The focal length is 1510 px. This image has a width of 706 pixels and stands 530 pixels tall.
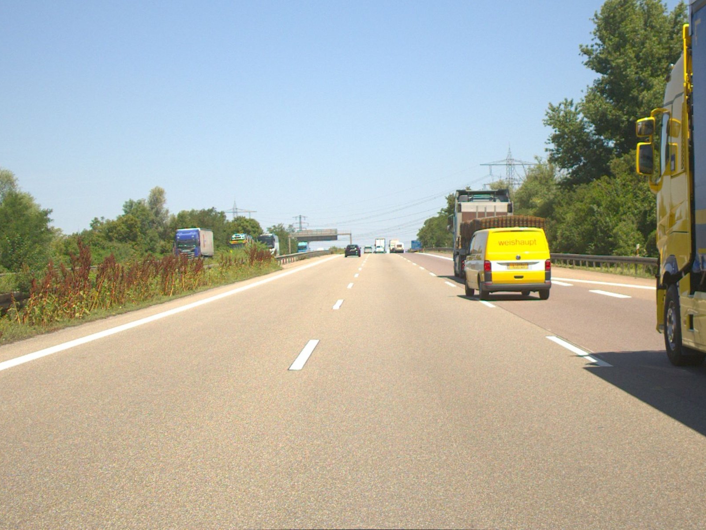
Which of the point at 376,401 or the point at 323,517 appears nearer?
the point at 323,517

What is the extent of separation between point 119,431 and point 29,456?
4.56 ft

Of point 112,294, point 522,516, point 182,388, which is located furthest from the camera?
point 112,294

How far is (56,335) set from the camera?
1017 inches

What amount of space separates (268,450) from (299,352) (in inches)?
373

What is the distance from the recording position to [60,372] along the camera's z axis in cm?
1811

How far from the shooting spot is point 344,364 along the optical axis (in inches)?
738

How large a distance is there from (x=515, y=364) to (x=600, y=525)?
34.4 feet

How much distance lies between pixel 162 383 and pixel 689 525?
374 inches

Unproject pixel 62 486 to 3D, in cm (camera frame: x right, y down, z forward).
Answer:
(-183, 139, 955)

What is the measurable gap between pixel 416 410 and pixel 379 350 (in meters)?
7.40

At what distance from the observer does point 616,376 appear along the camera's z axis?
1669 cm

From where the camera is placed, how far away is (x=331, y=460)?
34.5 ft

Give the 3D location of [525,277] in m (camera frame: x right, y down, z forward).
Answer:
(4.40, 0.32, 38.58)

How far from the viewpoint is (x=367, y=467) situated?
10240mm

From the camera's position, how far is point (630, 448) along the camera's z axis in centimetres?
1100

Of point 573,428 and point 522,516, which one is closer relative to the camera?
point 522,516

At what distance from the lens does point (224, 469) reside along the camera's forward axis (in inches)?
398

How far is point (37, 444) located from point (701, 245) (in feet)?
27.7

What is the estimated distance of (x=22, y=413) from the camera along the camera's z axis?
1387cm

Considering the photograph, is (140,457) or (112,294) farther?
(112,294)

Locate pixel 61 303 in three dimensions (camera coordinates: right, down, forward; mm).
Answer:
(-5743, 746, 29779)

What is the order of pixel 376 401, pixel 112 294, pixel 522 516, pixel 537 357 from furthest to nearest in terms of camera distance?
1. pixel 112 294
2. pixel 537 357
3. pixel 376 401
4. pixel 522 516
